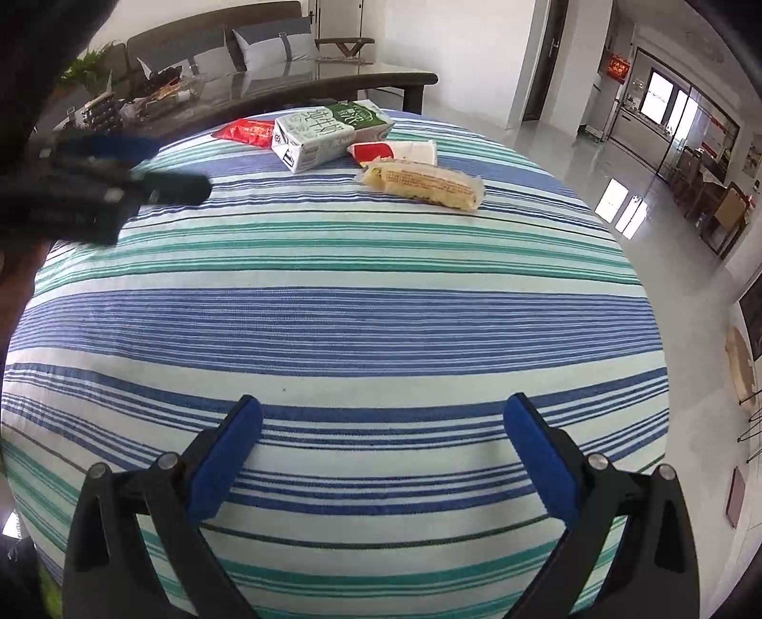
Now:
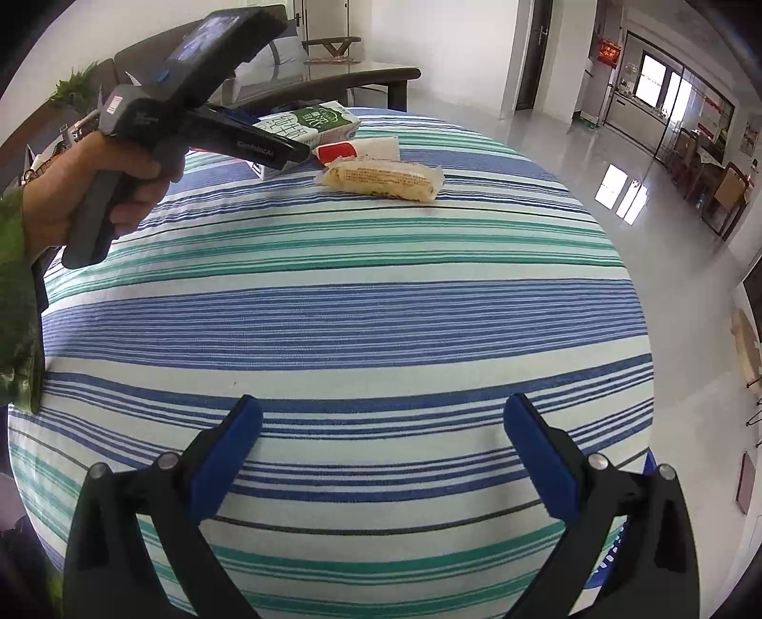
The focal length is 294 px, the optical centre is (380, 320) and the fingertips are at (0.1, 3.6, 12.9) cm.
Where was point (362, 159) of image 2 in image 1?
[403, 161]
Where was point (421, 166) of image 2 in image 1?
[464, 175]
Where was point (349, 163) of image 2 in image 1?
[390, 164]
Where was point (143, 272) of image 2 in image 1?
[162, 260]
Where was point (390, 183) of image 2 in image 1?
[434, 189]
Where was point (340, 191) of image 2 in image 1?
[380, 191]
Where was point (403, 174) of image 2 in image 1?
[446, 180]
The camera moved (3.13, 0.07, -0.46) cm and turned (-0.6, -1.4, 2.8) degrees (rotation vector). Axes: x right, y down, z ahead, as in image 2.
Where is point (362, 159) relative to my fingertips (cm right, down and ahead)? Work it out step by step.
In image 1: (403, 161)
Lens distortion: too large to triangulate
Estimated depth ≈ 20.7 cm
Right of the camera ≈ -1.4 cm
Down from the camera ≈ -12.7 cm
Offset = (right, down, depth) − fingertips = (-1.4, -12.7, 20.7) − (0.1, 3.6, 12.9) = (-1.5, -16.3, 7.8) cm
Between the fingers? no
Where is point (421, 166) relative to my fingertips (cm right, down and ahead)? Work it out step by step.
In image 1: (464, 175)
Lens distortion: too large to triangulate
Estimated depth ≈ 20.3 cm
Right of the camera ≈ 3.2 cm
Down from the camera ≈ -11.8 cm
Offset = (right, down, depth) − fingertips = (3.2, -11.8, 20.3) − (0.1, 3.6, 12.9) = (3.1, -15.4, 7.4) cm
Between the fingers? no
